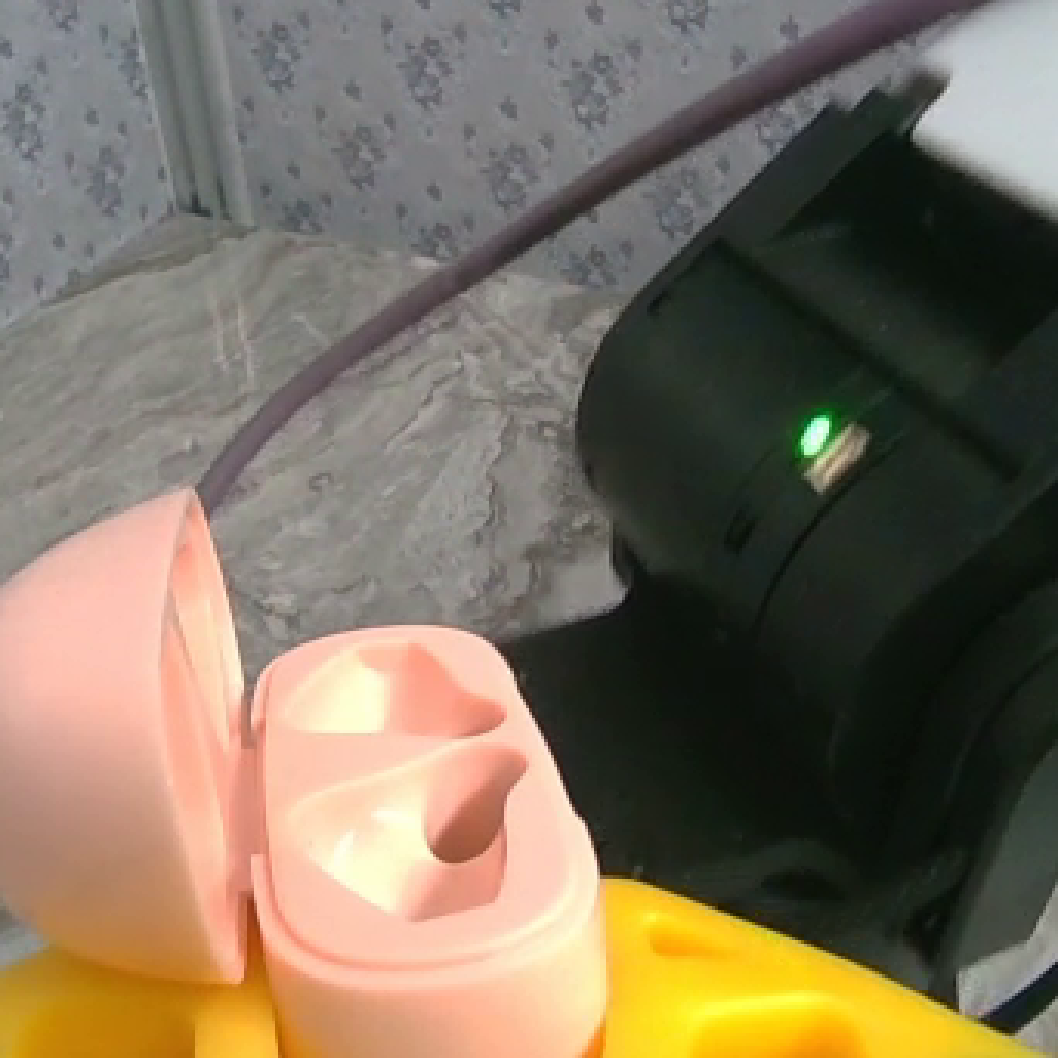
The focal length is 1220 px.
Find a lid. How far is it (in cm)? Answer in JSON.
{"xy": [88, 703], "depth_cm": 6.3}
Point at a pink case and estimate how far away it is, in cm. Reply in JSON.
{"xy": [385, 805], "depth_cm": 8.0}
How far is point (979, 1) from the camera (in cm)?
15.5
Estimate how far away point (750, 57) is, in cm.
69.1
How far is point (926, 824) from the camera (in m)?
0.143
